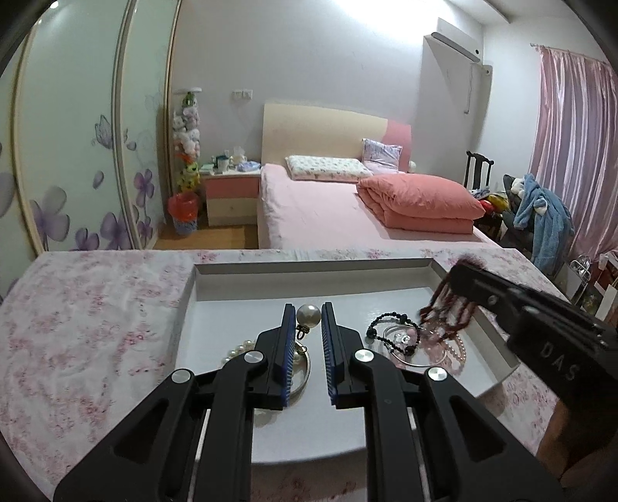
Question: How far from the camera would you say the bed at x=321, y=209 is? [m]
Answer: That's 1.293 meters.

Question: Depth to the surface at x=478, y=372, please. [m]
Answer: Somewhere near 0.185 meters.

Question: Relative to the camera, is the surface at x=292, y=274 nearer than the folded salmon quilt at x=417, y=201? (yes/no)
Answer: yes

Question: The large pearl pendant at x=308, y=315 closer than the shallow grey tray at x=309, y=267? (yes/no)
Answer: yes

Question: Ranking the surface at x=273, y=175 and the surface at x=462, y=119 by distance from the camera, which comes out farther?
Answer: That's the surface at x=462, y=119.

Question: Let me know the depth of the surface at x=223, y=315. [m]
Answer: 0.235 meters.

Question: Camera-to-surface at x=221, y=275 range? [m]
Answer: Roughly 0.260 meters.

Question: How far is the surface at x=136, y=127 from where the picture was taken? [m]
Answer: 1.109 meters, roughly.

